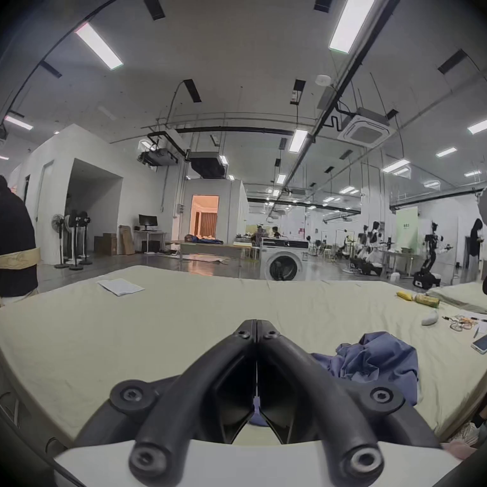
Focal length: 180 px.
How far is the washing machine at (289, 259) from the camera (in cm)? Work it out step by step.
Real size ≈ 58.3 cm
Endpoints: (260, 258), (306, 261)
Size in pixels = √((306 − 260)² + (261 − 258)²) = 46 px
Distance = focal length × real size / size in pixels = 180 × 58.3 / 46 = 228.1 cm
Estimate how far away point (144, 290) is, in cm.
70.6
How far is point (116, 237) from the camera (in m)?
4.215
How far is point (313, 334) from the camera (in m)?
0.506
